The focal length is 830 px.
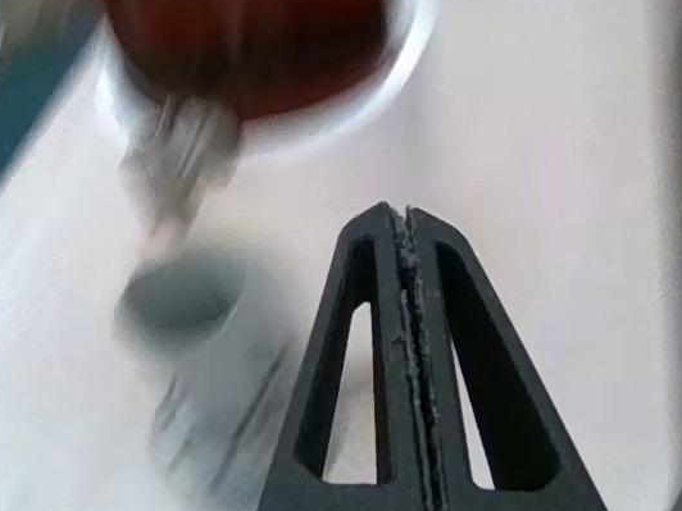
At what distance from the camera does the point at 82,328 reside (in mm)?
709

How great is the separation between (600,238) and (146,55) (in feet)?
1.26

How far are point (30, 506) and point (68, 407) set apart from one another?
8.4cm

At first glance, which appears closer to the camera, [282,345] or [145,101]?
[145,101]

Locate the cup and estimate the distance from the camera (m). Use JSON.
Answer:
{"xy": [183, 305], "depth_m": 0.524}

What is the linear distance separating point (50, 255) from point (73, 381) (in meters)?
0.16

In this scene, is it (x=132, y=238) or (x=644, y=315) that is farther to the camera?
(x=132, y=238)

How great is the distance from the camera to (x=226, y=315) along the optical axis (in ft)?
1.66

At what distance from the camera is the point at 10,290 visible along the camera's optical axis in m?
0.76

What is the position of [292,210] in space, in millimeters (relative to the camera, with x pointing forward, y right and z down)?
(753, -45, -41)

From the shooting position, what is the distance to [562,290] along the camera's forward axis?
0.63 m

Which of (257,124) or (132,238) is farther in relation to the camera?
(132,238)

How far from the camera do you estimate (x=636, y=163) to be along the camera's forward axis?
0.69m

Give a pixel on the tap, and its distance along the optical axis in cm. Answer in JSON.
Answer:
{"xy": [176, 158], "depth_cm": 44.8}

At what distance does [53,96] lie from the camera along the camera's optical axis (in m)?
1.50

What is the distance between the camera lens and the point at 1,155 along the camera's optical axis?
4.620ft

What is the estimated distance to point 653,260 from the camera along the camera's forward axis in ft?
2.06

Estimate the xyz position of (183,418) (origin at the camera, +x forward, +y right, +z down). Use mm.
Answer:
(571, -110, 114)

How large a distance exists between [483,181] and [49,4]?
1.22 meters
